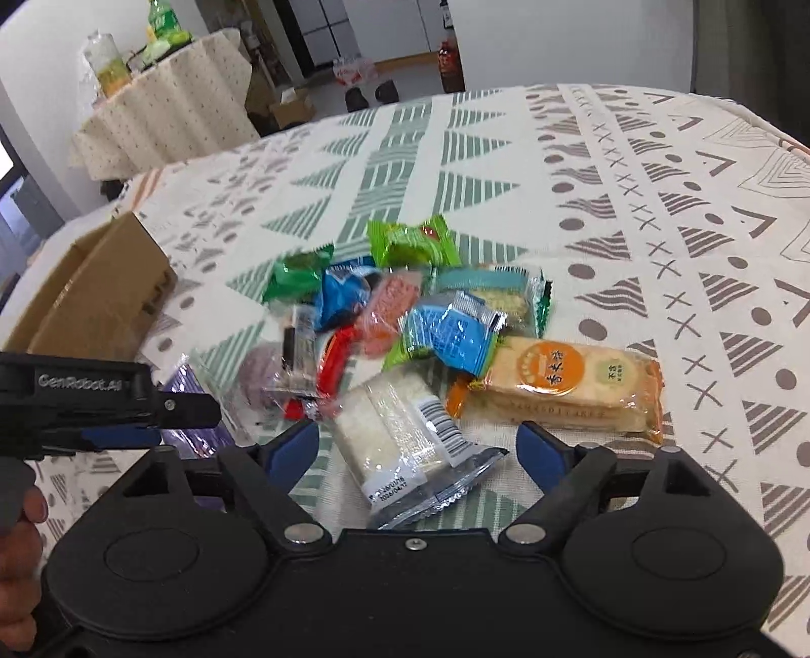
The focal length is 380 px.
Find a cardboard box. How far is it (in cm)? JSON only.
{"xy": [99, 302], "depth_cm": 23.8}
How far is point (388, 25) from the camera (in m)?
1.904
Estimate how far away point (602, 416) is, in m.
0.149
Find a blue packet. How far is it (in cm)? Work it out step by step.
Position in the image: (456, 327)
Edges: (403, 317), (496, 341)
Apparent span = sqrt((496 - 403)^2 + (341 - 317)^2) = 96 px
Physical span: about 4.6 cm
Distance = focal length * physical span / apparent span = 380 * 4.6 / 96 = 18.2 cm
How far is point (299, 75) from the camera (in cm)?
267.4
